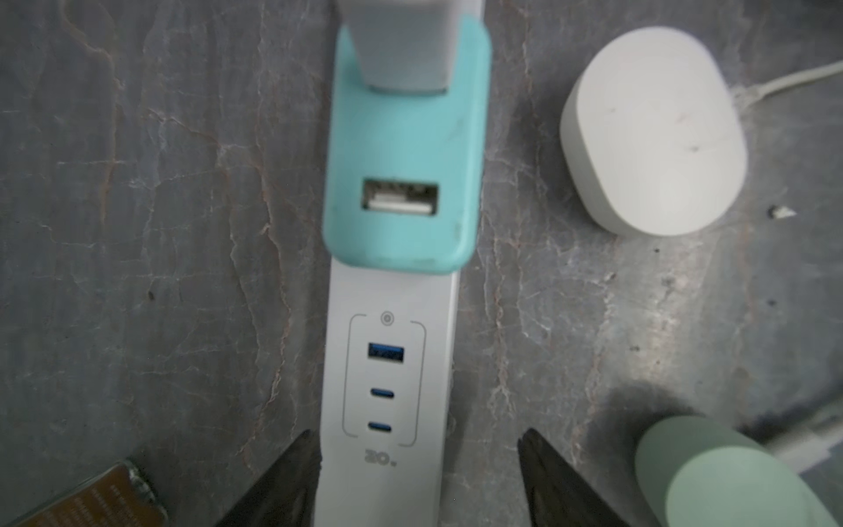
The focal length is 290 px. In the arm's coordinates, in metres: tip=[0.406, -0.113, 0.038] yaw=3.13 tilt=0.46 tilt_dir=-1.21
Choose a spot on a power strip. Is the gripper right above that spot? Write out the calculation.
Power strip: at (390, 312)
Spot straight below the gripper: (420, 430)
Offset right in the picture ≈ -0.009 m
Offset up in the picture ≈ 0.037 m
Picture right, in the arm's axes = (cos(yaw), sin(yaw)) = (cos(3.13), sin(3.13)) = (-1.000, 0.012)
Picture up, in the arm's axes = (-sin(yaw), cos(yaw)) = (-0.012, -1.000)
Move = offset right × picture right + offset up × picture up = -0.009 × (-1.000, 0.012) + 0.037 × (-0.012, -1.000) = (0.009, -0.037) m
Target = tip + move = (0.406, -0.113) + (0.009, -0.037) = (0.415, -0.150) m
Length of the move = √(0.009² + (-0.037)²) = 0.038 m
Lined up (within 0.02 m)? 0.038 ≥ 0.02, so no
